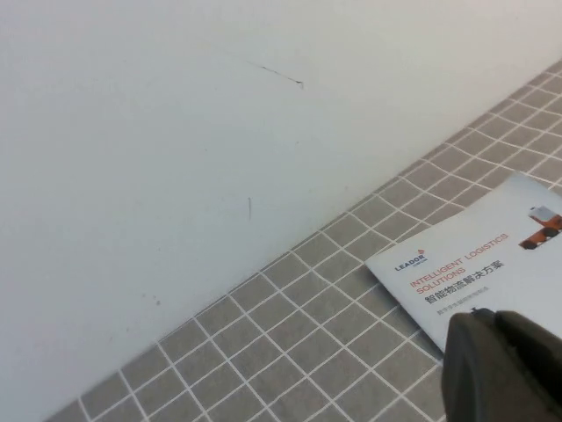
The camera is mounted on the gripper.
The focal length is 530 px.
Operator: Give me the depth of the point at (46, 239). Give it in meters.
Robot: 0.489
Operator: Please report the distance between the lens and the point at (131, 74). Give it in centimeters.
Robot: 47.1
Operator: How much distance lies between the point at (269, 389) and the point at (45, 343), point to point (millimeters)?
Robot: 228
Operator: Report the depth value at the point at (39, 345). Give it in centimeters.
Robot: 53.0
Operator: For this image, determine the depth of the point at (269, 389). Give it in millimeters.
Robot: 515
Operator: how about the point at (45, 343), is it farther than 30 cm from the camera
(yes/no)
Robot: Yes.
